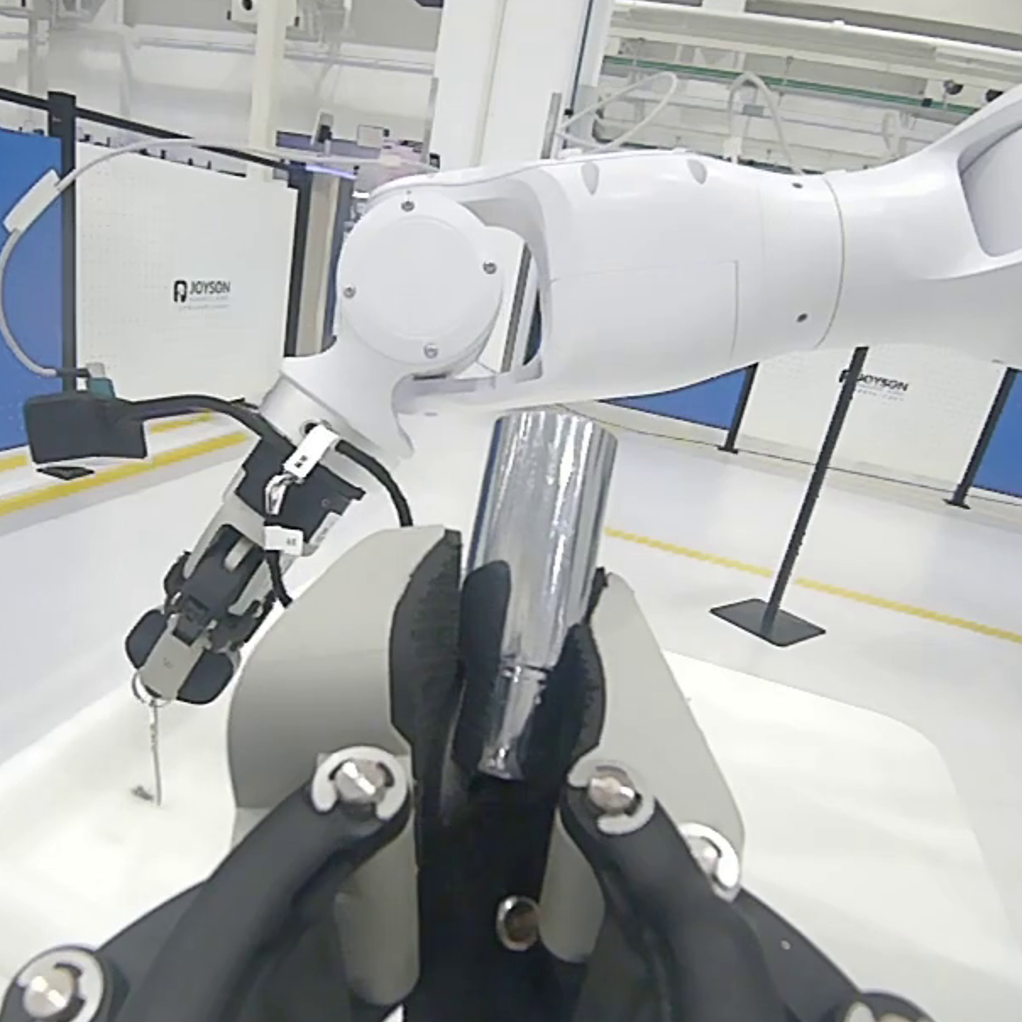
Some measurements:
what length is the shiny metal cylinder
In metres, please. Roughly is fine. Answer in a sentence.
Lengthwise, the shiny metal cylinder comes in at around 0.06 m.
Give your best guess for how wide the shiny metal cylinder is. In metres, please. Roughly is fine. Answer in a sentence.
The width of the shiny metal cylinder is 0.02 m.
